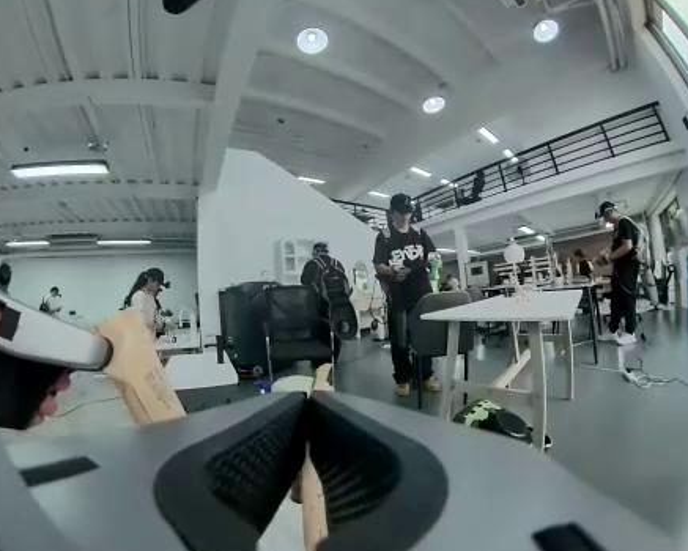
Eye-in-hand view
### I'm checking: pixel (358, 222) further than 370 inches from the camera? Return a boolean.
False

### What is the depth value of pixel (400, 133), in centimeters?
624.2 centimeters.

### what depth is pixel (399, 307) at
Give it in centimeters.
190.1 centimeters.

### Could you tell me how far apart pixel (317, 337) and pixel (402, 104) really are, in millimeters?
6378 millimeters.

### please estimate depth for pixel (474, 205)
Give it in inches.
194.9 inches.

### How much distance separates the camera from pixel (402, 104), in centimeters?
554.1 centimeters.

